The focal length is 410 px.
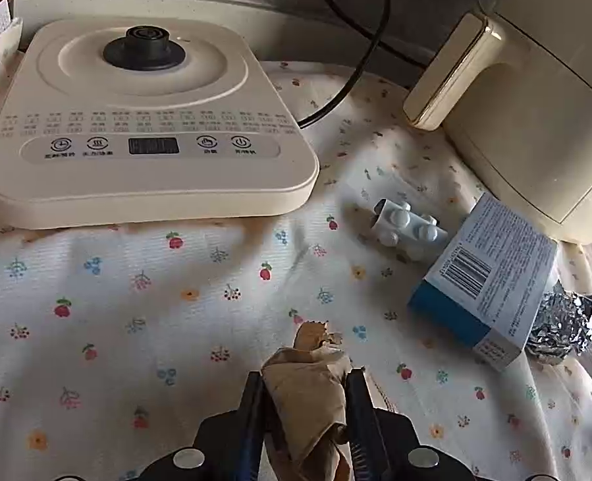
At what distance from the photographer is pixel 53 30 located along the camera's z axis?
0.24m

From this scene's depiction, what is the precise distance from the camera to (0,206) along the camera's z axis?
136 millimetres

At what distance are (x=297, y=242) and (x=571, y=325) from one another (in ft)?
0.52

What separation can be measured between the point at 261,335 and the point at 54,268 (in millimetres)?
90

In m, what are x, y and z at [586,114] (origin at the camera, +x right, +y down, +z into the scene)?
(0.212, -0.100, 0.233)

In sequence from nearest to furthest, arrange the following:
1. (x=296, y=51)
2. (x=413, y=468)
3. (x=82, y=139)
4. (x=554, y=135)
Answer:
1. (x=413, y=468)
2. (x=82, y=139)
3. (x=554, y=135)
4. (x=296, y=51)

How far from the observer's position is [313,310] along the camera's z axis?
18.0 centimetres

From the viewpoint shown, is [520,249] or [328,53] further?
[328,53]

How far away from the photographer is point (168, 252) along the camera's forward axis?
0.550 feet

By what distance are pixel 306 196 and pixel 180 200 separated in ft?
0.21

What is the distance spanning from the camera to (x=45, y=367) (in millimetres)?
120

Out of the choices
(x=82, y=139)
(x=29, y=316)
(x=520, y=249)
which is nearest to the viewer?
(x=29, y=316)

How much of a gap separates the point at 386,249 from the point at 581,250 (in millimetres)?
250

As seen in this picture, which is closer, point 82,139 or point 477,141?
point 82,139

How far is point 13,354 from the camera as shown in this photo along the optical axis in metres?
0.12

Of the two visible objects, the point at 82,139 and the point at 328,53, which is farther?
the point at 328,53

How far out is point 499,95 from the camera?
291 millimetres

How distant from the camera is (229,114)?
0.714 feet

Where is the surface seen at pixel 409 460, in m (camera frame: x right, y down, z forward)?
(0.022, 0.042, 0.068)

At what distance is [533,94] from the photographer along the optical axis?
0.862 ft

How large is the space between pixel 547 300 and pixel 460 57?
0.18m

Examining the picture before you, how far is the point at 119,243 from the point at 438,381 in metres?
0.16

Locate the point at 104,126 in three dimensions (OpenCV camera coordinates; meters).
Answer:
(-0.095, -0.059, 0.180)
